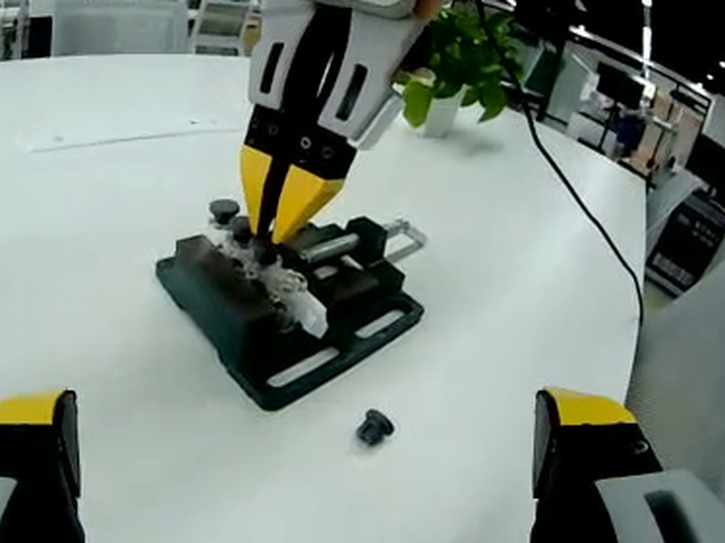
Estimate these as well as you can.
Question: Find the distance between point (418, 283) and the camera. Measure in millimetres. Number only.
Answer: 351

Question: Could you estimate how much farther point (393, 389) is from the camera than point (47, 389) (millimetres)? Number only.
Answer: 85

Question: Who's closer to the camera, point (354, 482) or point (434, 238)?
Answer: point (354, 482)

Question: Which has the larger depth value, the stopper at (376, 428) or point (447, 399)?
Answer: point (447, 399)

